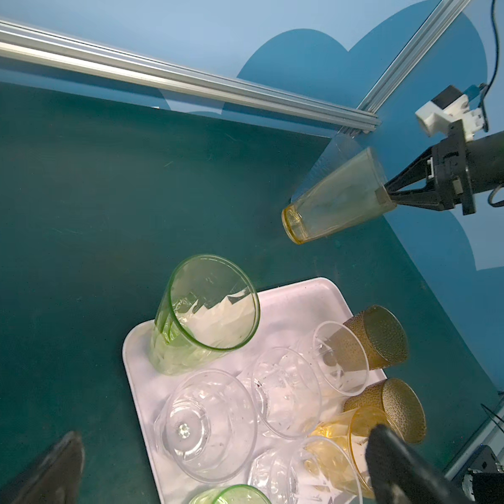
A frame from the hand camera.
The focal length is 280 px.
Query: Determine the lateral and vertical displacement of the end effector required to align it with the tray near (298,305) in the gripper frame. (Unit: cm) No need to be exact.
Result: Right: 12cm; down: 17cm.
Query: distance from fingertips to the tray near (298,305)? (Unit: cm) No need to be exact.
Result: About 38cm.
